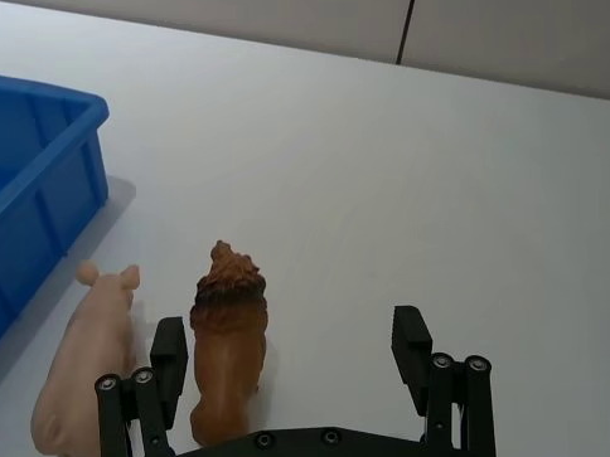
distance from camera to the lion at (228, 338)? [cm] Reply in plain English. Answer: The lion at (228, 338) is at a depth of 19.0 centimeters.
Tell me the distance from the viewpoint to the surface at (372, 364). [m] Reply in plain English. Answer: The camera is separated from the surface at (372, 364) by 0.270 meters.
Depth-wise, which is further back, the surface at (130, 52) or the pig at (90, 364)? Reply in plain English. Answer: Of the surface at (130, 52) and the pig at (90, 364), the more distant from the viewpoint is the surface at (130, 52).
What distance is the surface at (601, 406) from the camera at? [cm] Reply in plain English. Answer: From the lens, the surface at (601, 406) is about 26.8 centimeters away.
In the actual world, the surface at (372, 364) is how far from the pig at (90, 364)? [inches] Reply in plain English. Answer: The segment joining the surface at (372, 364) and the pig at (90, 364) has a length of 5.6 inches.
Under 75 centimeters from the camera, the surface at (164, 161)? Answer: yes
